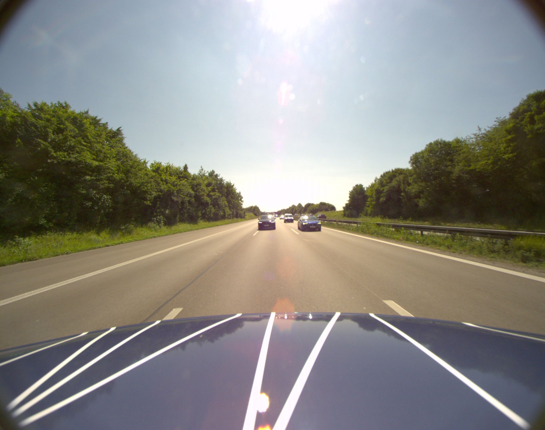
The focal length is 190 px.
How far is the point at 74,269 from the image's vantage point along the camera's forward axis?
671 centimetres

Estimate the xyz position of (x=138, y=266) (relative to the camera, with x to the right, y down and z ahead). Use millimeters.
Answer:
(-4842, 1771, 6884)

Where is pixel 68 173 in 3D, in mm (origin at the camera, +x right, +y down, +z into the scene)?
(-13851, -2969, 12912)

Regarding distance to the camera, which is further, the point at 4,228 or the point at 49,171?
the point at 49,171

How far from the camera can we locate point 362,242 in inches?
415

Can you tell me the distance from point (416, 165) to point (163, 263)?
4726cm

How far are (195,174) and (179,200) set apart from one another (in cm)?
1098

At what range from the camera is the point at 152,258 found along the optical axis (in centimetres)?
824

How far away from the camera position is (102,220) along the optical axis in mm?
15563

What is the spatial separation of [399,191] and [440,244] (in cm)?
4474

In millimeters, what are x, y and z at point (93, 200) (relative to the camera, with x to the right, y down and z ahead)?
(-16280, -1520, 17267)

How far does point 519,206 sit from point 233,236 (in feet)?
113

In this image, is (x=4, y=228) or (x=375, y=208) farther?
(x=375, y=208)

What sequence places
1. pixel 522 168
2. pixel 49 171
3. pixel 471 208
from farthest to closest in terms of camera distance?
pixel 471 208, pixel 522 168, pixel 49 171

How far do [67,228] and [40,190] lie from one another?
300 centimetres

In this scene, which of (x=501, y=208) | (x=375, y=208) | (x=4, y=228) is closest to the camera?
(x=4, y=228)

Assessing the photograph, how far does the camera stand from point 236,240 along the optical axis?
43.2 ft

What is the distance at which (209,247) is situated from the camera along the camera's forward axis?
10.4 m

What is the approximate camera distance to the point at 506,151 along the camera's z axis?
73.1ft

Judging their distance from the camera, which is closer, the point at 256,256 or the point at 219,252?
the point at 256,256

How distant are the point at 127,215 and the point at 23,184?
866 cm

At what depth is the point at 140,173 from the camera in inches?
730

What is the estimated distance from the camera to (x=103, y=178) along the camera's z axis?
49.2 ft
